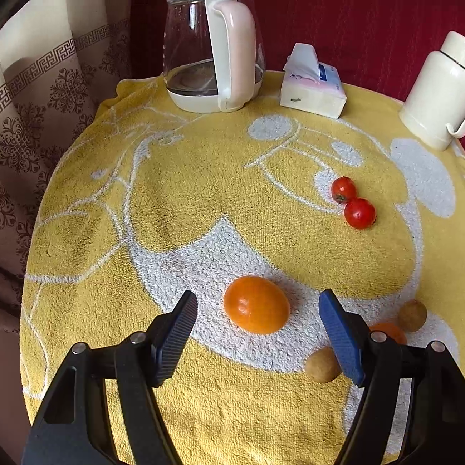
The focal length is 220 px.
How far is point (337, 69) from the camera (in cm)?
58.6
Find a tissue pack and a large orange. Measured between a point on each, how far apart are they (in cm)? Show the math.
Tissue pack: at (312, 88), depth ≈ 24.5 cm
Large orange: at (255, 302), depth ≈ 12.9 cm
Difference in the image plane ≈ 25.4 cm
Depth difference = 24.5 - 12.9 = 11.6 cm
Straight-line distance = √(difference in the image plane² + depth difference²) = √(25.4² + 11.6²) = 27.9 cm
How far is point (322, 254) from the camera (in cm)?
18.2
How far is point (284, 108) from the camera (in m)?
0.280
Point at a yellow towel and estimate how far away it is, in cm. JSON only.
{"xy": [163, 200], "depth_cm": 19.3}
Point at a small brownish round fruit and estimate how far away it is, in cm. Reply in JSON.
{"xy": [322, 367], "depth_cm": 12.1}
